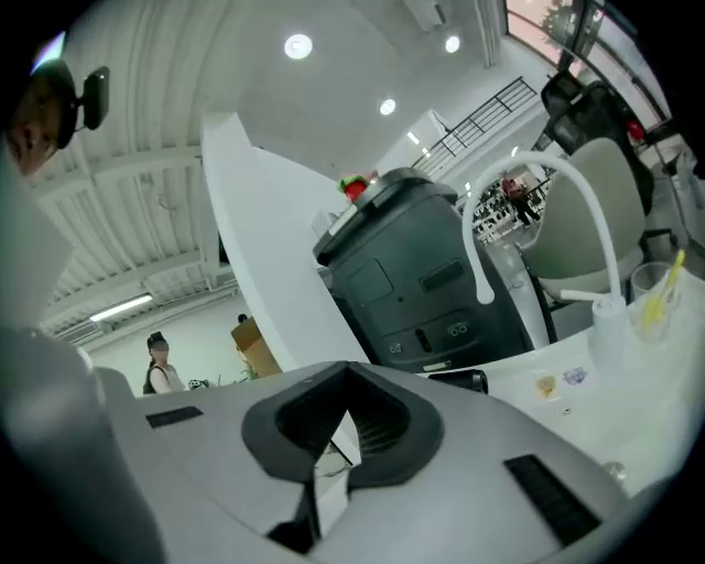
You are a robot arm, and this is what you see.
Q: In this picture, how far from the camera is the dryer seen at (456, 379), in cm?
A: 27.5
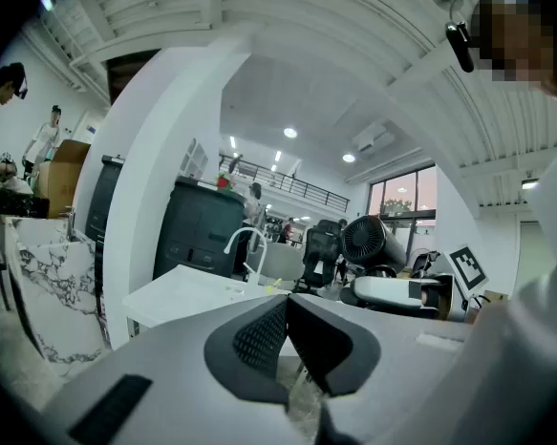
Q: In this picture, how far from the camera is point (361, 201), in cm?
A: 622.2
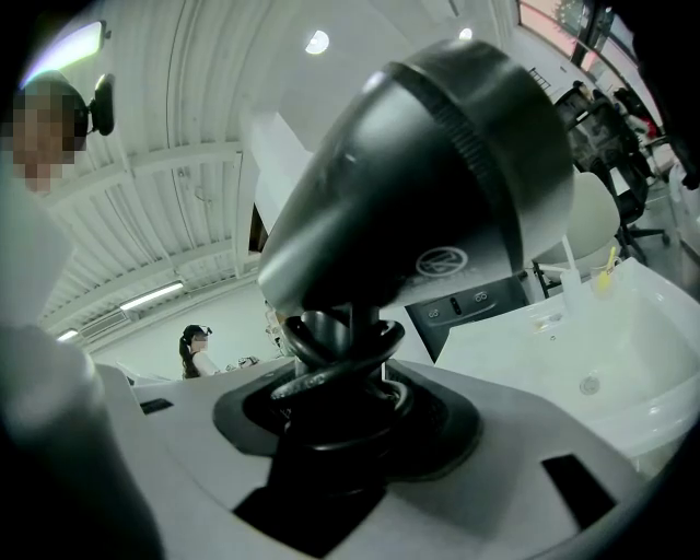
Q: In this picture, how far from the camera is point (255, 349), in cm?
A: 330.5
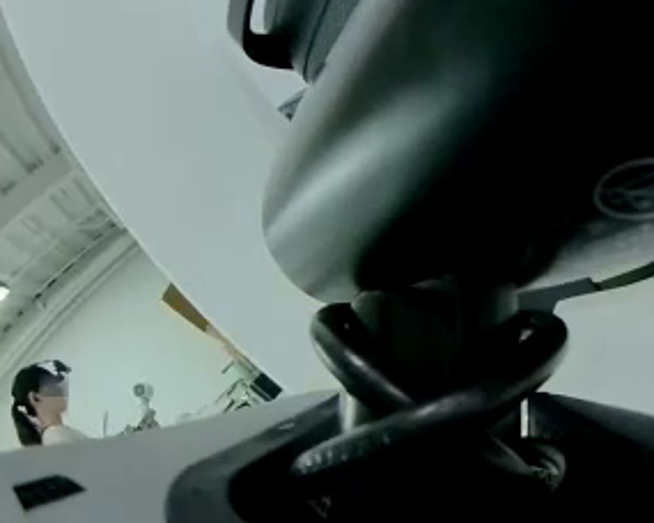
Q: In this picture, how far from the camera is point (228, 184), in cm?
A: 45.2
